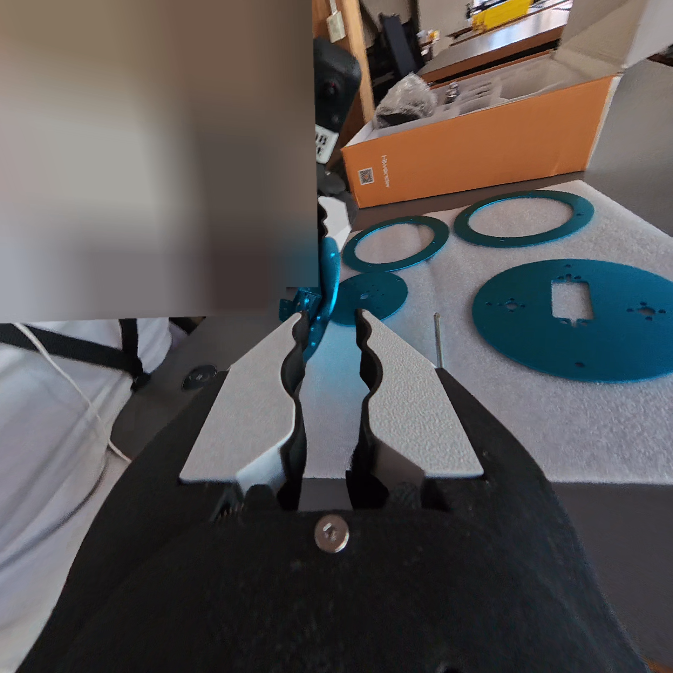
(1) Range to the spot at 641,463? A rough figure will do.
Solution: 12 centimetres.
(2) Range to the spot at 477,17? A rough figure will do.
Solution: 237 centimetres.
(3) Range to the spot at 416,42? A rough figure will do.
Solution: 233 centimetres.
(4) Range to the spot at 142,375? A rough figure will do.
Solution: 27 centimetres.
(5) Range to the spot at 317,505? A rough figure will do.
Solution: 15 centimetres.
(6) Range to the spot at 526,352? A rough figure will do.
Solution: 18 centimetres.
